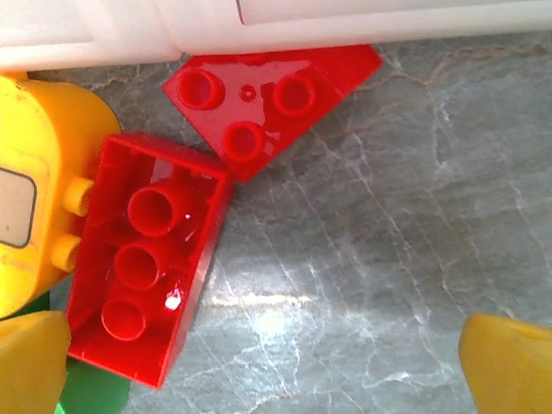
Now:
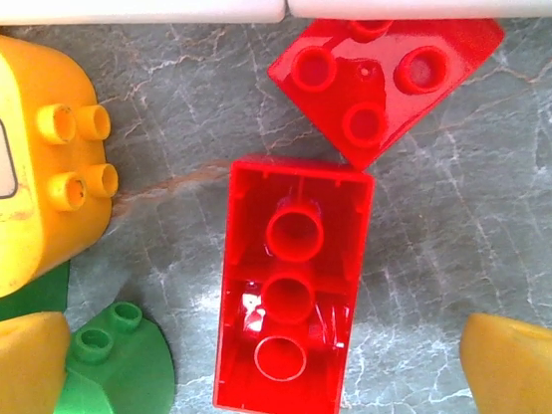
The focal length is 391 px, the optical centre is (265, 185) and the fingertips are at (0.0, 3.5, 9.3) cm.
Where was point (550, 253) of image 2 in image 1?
[459, 241]
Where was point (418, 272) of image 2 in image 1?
[341, 266]
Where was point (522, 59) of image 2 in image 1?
[414, 63]
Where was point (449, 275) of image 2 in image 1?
[369, 267]
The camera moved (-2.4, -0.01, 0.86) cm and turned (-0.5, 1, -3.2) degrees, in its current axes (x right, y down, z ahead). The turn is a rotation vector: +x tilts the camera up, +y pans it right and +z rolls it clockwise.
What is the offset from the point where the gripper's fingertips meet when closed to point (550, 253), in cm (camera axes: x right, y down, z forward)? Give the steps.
Match in image 1: (459, 241)
Lens distortion: small
Corrected for the turn = (459, 241) rotated by (0.5, -1, 3.2) degrees = (447, 248)
Shift in x = 447 - 550 = -103 px
Pixels from centre = 447 - 265 = 182 px
Depth = (focal length * move right - pixels from centre * move ahead) / shift = (391 * (-2.4) - 182 * 0.86) / (-103) = (-938.4 - 156.52) / (-103) = -1094.92 / (-103) = 10.6 cm
Right of the camera = (x - centre x) * depth / focal length = (550 - 265) * 10.6 / 391 = 7.7 cm
Down from the camera = (y - centre y) * depth / focal length = (253 - 185) * 10.6 / 391 = 1.8 cm
From the fingertips = (right, down, depth) - fingertips = (7.7, 1.8, 10.6) - (0.0, 3.5, 9.3) = (7.7, -1.7, 1.3) cm
Between the fingers? no
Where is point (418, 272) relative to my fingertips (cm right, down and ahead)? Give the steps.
Match in image 1: (341, 266)
Lens distortion: small
Corrected for the turn = (341, 266) rotated by (0.5, -1, 3.2) degrees = (329, 266)
Shift in x = 329 - 418 = -89 px
Pixels from centre = 329 - 265 = 64 px
Depth = (focal length * move right - pixels from centre * move ahead) / shift = (391 * (-2.4) - 64 * 0.86) / (-89) = (-938.4 - 55.04) / (-89) = -993.44 / (-89) = 11.2 cm
Right of the camera = (x - centre x) * depth / focal length = (418 - 265) * 11.2 / 391 = 4.4 cm
Down from the camera = (y - centre y) * depth / focal length = (272 - 185) * 11.2 / 391 = 2.5 cm
From the fingertips = (right, down, depth) - fingertips = (4.4, 2.5, 11.2) - (0.0, 3.5, 9.3) = (4.4, -1.0, 1.9) cm
Between the fingers? no
